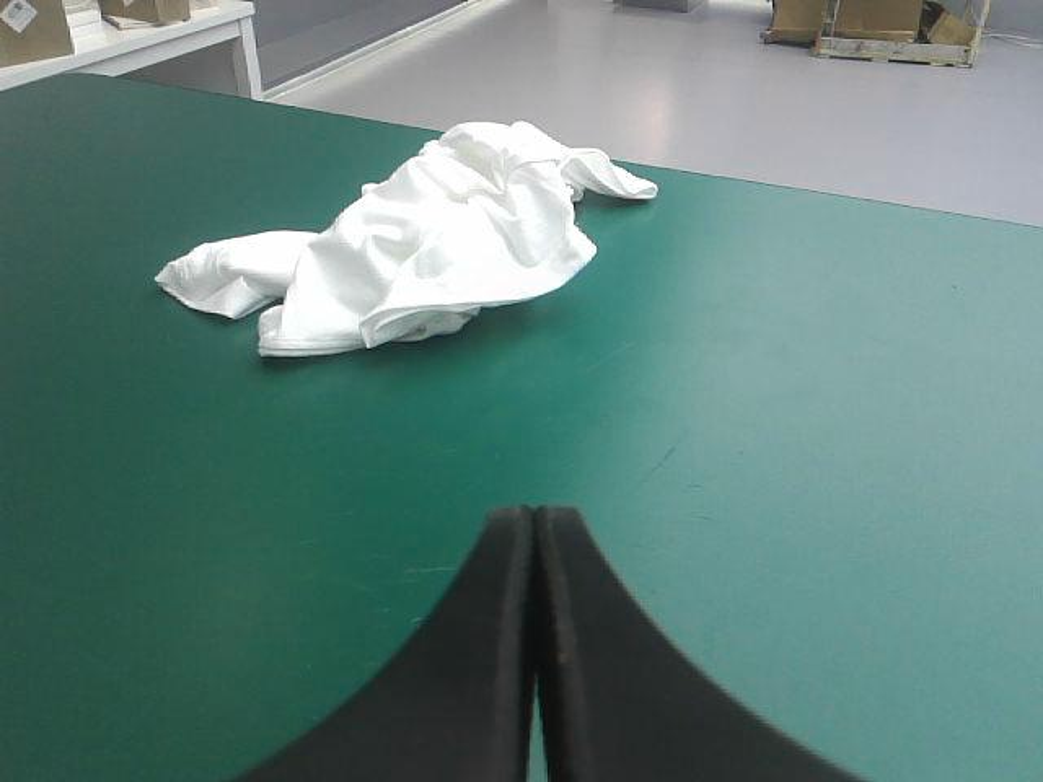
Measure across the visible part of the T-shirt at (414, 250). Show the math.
Real span ≈ 11.0 cm
Edge pixels: (382, 181), (452, 332)
Span in the image = √((452 - 382)² + (332 - 181)²) = 166 px
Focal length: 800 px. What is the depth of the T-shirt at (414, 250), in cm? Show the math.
Distance = focal length × real span / span in the image = 800 × 11.0 / 166 = 53.0 cm
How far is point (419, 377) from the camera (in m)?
0.470
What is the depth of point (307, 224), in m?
0.636
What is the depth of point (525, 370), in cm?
47.8
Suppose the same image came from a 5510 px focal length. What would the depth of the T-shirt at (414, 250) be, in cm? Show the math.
Distance = focal length × real span / span in the image = 5510 × 11.0 / 166 = 365.1 cm
